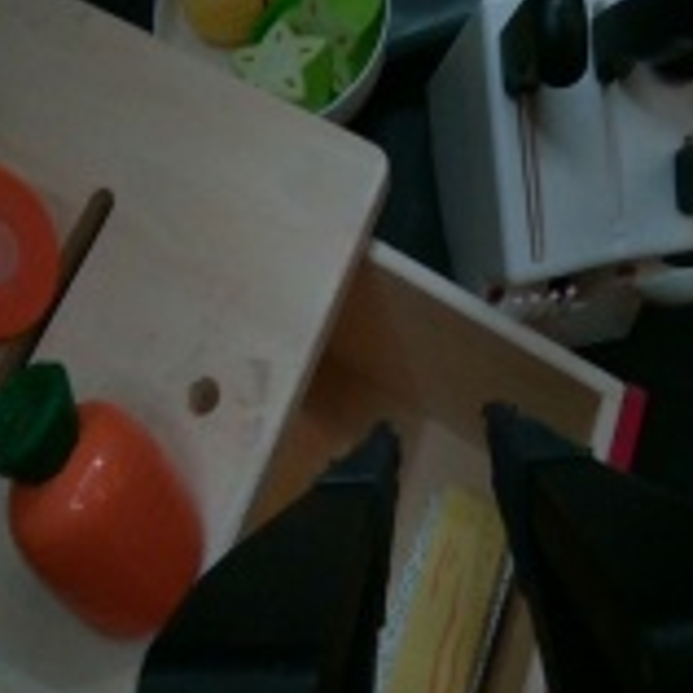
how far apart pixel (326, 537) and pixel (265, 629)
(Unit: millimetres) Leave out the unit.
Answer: 19
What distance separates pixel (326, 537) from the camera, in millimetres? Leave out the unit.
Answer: 96
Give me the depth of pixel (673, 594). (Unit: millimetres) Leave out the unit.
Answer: 76
